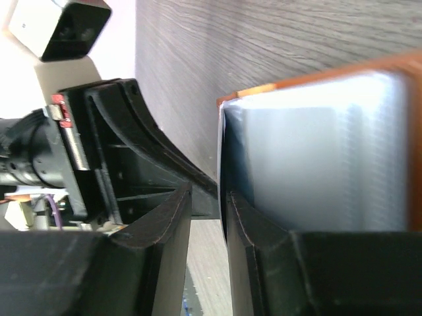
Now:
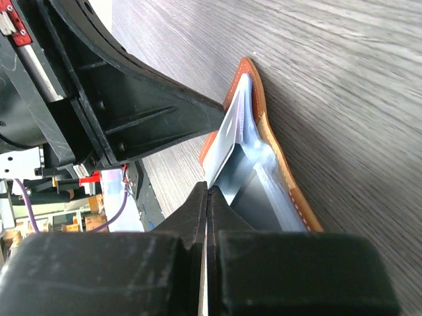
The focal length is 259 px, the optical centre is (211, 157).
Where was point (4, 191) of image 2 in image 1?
[42, 209]
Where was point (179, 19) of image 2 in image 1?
[181, 50]
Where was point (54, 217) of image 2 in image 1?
hidden
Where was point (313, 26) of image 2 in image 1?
[265, 50]
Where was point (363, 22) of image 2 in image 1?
[294, 45]
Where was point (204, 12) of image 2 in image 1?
[197, 43]
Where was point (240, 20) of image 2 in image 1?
[220, 48]
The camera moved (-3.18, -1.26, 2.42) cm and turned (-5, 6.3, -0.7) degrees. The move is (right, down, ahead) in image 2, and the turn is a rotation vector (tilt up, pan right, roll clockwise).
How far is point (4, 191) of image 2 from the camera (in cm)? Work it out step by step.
In image 1: (42, 209)
Lens distortion: small
With the camera's turn undone = (42, 209) rotated by (5, -6.3, 0.7) degrees = (0, 187)
Disparity in x = 0 − 4 = -4 px, too small to triangulate
Estimated depth ≈ 75.7 cm
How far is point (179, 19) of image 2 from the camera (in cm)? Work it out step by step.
In image 1: (181, 50)
Lens distortion: small
With the camera's turn undone = (181, 50) rotated by (5, -6.3, 0.7) degrees = (151, 19)
Disparity in x = 151 − 179 = -28 px
Pixels from centre = 151 − 211 = -60 px
Depth = (focal length × move right − pixels from centre × move ahead) / disparity = (259 × (-3.18) − (-60) × 2.42) / (-28) = (-823.62 − (-145.2)) / (-28) = -678.42 / (-28) = 24.2 cm
